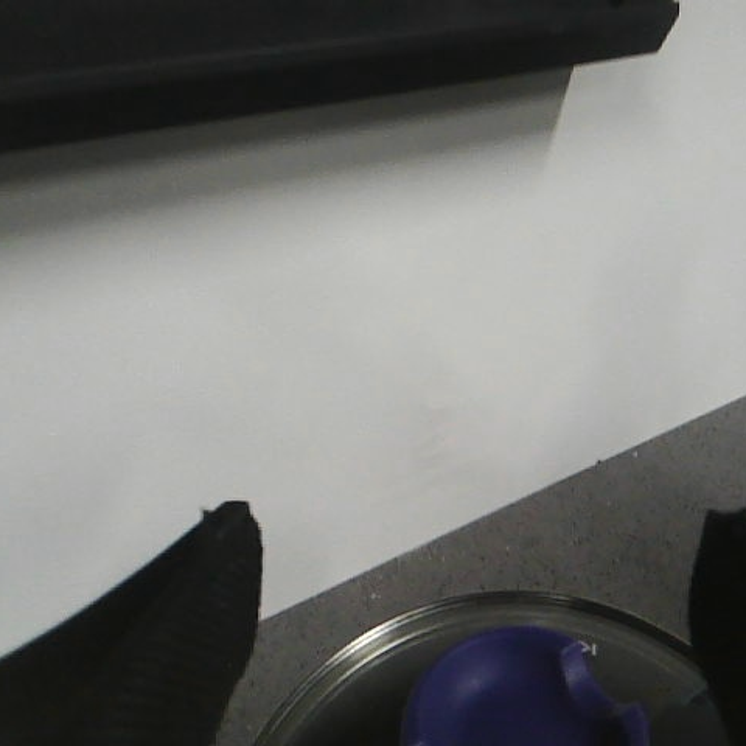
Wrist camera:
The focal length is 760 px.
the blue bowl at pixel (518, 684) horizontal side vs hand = right
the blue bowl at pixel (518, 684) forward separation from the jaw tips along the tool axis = 0.057 m
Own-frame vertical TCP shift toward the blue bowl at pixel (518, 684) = down
